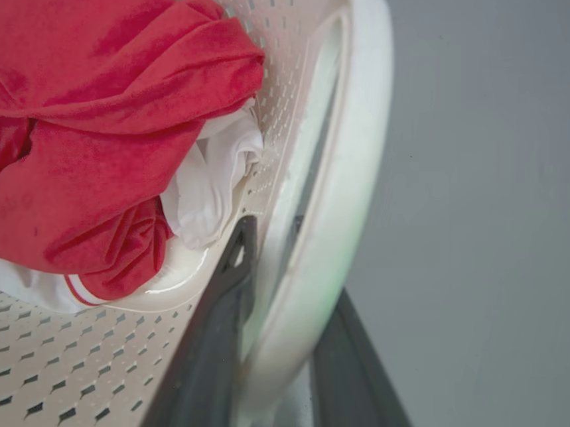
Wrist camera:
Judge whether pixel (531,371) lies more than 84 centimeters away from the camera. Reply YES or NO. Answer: NO
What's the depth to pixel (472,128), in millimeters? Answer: 458
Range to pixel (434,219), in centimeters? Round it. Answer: 44
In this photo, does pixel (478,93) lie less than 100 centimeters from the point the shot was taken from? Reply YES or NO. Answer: YES
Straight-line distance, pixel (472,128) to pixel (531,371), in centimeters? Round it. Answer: 32
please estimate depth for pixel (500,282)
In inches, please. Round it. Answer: 17
